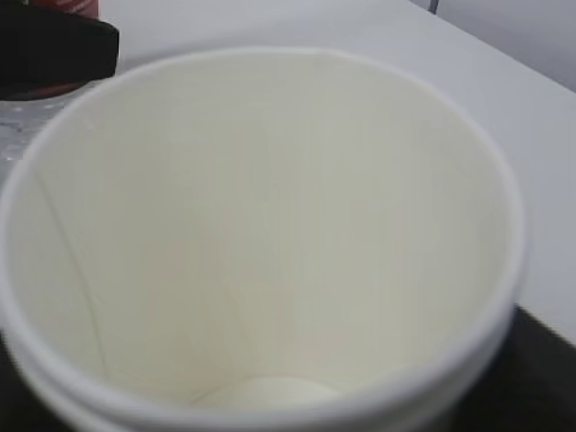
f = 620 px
When the point at <67, 45> and the point at <183, 198> are compared by distance to the camera, the closer is the point at <183, 198>.
From the viewpoint of this photo, the cup seen at <254, 271> is 13.6 cm away.
From the viewpoint of this photo, the point at <285, 298> is 14.1 cm away.
Comparing the point at <65, 146> and the point at <143, 266>, the smaller distance from the camera belongs to the point at <65, 146>.
The distance from the camera to the point at <120, 169> is 10.7 cm.
The point at <137, 188> lies at roughly 11.2 cm from the camera.
As the crow flies, the point at <65, 146> to the cup seen at <254, 271> is 5.4 cm.
